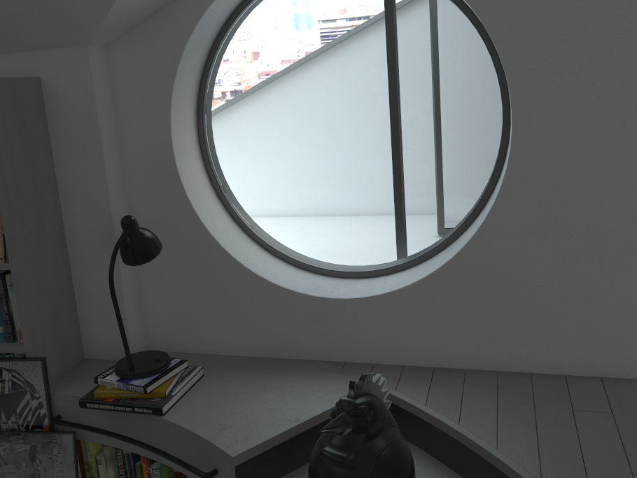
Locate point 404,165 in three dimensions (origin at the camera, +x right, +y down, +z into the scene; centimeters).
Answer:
(546, -469, 3951)

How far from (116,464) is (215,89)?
32193 mm

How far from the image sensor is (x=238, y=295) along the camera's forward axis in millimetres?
2890

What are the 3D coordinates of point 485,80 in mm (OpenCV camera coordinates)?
(12621, -11968, 46744)

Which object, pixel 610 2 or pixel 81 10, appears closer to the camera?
pixel 610 2

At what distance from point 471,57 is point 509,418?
157 feet

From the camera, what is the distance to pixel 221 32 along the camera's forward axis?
113 inches

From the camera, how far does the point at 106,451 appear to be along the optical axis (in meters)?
2.73

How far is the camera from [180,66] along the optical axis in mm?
2712

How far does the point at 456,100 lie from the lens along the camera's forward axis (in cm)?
4749

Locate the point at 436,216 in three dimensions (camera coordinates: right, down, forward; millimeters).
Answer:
(7433, -1421, 39246)

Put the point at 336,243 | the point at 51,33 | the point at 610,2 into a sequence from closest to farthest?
the point at 610,2 → the point at 51,33 → the point at 336,243

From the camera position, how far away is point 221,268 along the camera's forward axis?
2.88 meters

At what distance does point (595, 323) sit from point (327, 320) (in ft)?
3.59

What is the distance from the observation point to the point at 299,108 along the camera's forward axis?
22.8 m

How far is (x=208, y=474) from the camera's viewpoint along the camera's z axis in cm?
224

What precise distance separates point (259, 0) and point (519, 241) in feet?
61.2

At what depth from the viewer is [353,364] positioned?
2.79 meters

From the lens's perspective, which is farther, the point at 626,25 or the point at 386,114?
the point at 386,114

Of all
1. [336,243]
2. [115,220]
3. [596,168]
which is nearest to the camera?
[596,168]

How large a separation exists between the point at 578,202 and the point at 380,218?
20.5m

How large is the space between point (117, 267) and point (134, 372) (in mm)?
560

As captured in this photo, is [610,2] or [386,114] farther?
[386,114]
